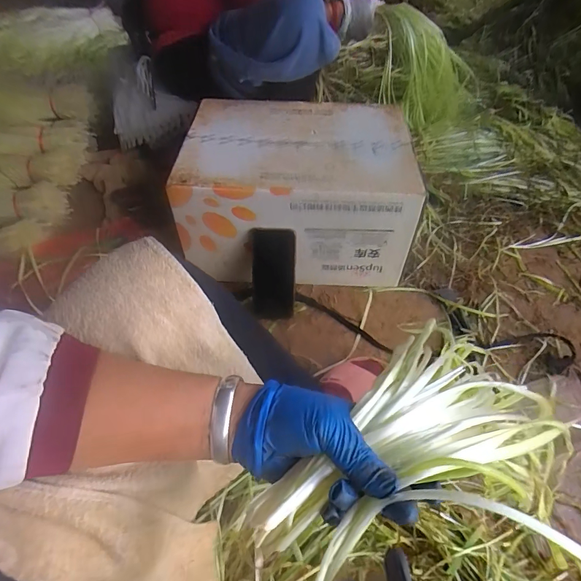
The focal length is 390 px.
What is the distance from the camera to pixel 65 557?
0.804 feet

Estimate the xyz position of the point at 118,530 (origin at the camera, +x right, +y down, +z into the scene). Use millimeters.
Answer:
(-118, 165, 265)

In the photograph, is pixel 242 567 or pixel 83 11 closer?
pixel 242 567

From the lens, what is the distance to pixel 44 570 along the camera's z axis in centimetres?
23.6

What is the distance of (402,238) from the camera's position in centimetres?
71.8

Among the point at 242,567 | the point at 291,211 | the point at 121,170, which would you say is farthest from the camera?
the point at 121,170

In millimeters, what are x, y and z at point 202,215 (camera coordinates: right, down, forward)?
(-154, -132, 687)

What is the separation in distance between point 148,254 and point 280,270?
0.470m

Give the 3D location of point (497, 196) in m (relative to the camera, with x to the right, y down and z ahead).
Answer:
(0.518, -0.236, 0.974)

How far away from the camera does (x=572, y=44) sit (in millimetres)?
1512

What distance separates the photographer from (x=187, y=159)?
2.312 feet

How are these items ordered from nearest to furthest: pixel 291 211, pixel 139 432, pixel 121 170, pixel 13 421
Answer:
pixel 13 421
pixel 139 432
pixel 291 211
pixel 121 170

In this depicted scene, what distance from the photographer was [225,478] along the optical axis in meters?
0.466

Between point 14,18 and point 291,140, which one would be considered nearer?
point 291,140

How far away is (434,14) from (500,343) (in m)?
2.265

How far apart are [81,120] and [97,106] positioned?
9.3 cm

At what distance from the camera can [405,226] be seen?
2.277ft

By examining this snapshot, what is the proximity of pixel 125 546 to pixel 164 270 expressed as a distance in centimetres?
19.8

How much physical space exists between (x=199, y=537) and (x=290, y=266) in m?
0.472

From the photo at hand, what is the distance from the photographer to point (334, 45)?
800 millimetres

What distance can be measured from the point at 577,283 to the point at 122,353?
0.927m

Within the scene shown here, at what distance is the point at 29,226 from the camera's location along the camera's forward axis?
0.812 metres

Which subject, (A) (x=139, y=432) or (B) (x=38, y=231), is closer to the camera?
(A) (x=139, y=432)
